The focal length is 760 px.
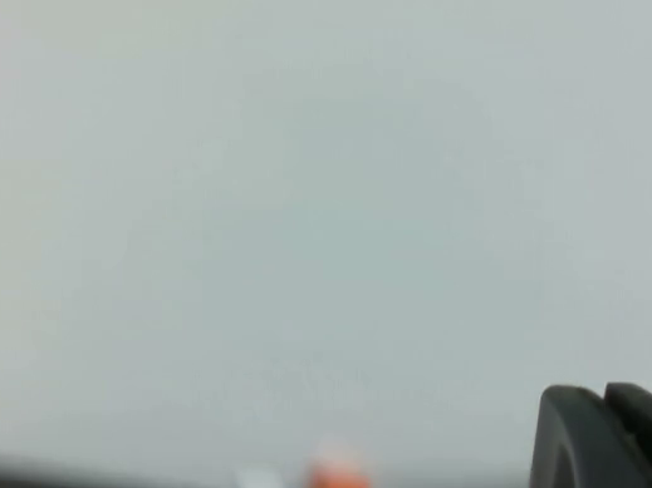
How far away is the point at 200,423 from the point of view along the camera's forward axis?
565 mm

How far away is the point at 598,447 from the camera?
9.2 centimetres

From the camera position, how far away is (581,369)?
0.622 meters

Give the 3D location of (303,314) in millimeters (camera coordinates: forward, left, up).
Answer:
(565, 17, -53)

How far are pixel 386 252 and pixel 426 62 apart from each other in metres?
0.140

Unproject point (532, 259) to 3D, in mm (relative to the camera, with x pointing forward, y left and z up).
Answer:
(591, -158, -12)

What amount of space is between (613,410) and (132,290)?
0.467 meters

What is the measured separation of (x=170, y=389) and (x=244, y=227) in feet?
0.435

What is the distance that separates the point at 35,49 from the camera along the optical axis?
49.3 cm

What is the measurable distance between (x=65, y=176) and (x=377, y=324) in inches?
9.86

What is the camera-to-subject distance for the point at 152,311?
0.541 m

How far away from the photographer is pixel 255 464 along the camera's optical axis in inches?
22.85

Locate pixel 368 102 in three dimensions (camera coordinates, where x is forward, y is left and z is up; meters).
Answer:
(0.542, -0.030, 0.101)

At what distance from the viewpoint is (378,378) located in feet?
1.933

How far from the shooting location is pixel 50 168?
1.668ft

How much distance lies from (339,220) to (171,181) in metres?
0.124

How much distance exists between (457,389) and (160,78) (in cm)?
32.9

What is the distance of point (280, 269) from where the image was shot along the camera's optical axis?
0.554 metres
